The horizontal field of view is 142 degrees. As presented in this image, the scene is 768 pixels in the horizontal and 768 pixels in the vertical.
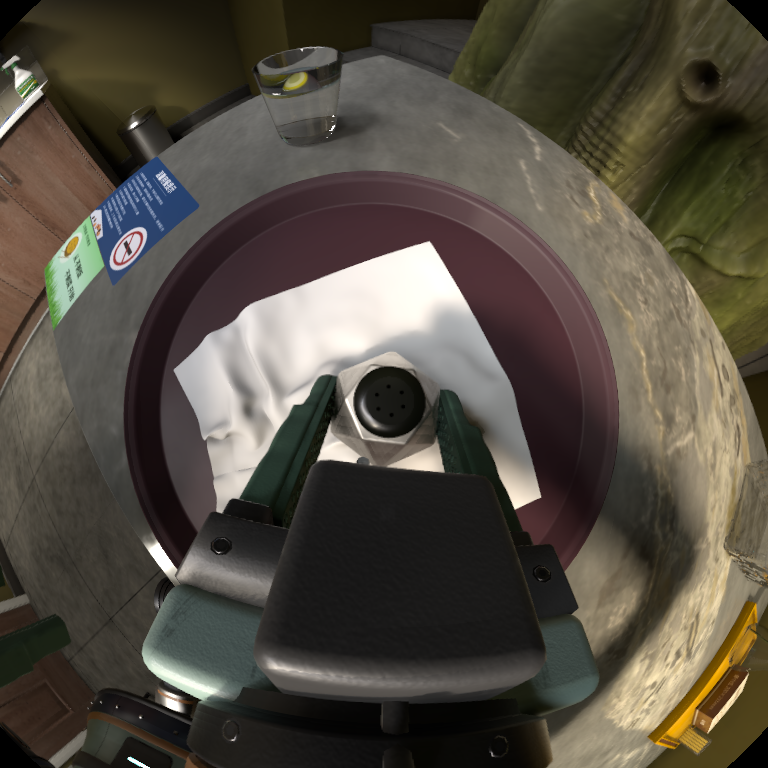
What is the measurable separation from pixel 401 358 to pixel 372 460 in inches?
2.05

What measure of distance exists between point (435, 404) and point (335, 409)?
0.159 ft

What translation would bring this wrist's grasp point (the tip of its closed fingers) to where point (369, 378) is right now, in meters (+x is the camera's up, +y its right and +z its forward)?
(0.009, -0.008, -0.038)

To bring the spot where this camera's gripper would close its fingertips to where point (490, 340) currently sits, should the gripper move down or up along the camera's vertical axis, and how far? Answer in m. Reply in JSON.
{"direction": "up", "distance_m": 0.036}

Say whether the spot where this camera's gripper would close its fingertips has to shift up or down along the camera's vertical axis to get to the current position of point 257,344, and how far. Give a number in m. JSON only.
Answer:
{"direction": "up", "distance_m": 0.032}

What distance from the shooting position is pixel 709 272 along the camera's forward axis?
416mm

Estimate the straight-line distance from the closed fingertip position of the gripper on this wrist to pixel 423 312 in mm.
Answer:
68

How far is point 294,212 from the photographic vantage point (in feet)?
0.694

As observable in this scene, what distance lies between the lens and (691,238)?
1.415ft

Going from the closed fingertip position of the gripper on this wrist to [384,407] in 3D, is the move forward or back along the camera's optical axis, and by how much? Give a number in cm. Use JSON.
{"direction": "back", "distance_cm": 4.0}

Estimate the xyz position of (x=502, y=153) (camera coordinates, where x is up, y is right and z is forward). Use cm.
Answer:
(24.8, 12.8, 25.3)

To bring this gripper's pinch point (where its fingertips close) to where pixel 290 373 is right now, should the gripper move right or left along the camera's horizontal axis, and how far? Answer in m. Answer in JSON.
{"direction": "left", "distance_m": 0.060}

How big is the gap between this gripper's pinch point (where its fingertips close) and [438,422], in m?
0.034

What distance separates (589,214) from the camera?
0.800 ft

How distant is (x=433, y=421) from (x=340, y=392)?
46 mm

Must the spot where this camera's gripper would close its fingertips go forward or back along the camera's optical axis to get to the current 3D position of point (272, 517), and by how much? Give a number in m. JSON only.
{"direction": "back", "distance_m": 0.096}

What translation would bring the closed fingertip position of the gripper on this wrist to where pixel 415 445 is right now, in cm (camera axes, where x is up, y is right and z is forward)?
(-2.2, 1.3, -2.6)

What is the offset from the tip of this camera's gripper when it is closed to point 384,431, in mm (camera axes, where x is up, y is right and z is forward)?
(-13, -1, -42)

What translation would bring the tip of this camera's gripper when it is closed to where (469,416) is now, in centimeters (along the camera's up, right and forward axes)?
(-1.3, 5.1, 1.6)

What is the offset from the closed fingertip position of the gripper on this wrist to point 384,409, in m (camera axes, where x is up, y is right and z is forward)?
(-0.004, -0.001, -0.040)
